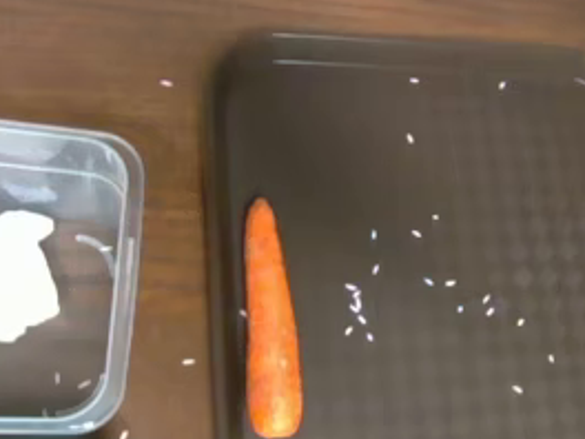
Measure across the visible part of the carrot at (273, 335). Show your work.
Physical span ~ 13.3 cm
Edge pixels: (270, 204), (276, 437)
Apparent span = sqrt((276 - 270)**2 + (437 - 204)**2) = 233 px
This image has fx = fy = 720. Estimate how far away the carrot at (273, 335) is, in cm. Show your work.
Depth = focal length * physical span / apparent span = 720 * 13.3 / 233 = 41.1 cm
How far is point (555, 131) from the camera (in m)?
0.492
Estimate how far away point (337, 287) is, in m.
0.424
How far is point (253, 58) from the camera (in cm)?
44.9
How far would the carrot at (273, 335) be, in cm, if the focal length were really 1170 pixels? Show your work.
Depth = focal length * physical span / apparent span = 1170 * 13.3 / 233 = 66.8 cm
